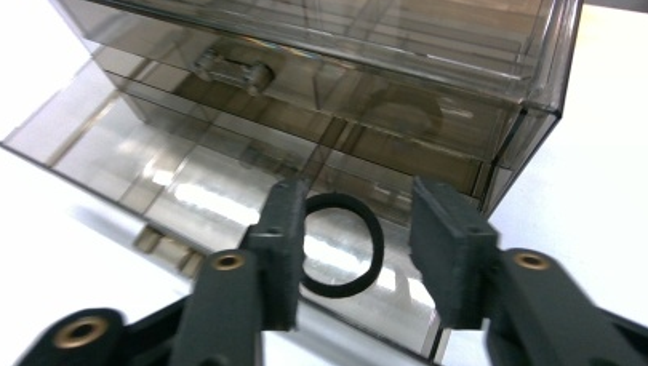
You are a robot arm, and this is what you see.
Estimate how far from the lens pixel (626, 115) is. (in millimetres) No need to be exact. Write numbers in words.
Answer: Two hundred seventeen millimetres
How far away from the viewer does pixel (224, 13) sit? (in millimetres) No need to be exact. Write numbers in words.
Answer: One hundred forty-two millimetres
From where this photo was taken, how far away is pixel (391, 234)? (in millimetres) No need to be exact. Write numbers in words.
Answer: One hundred ninety-two millimetres
How far into the scene is pixel (434, 85), counting from the camera? (in millimetres) No need to be exact. Write numbers in words.
Answer: One hundred eleven millimetres
Pixel (263, 141) or pixel (308, 50): which one is farther away from the camera?
Answer: Pixel (263, 141)
how far away is pixel (412, 127) from the camera in this shot
(in millimetres) No need to be exact. Write numbers in words.
Answer: One hundred thirty-one millimetres
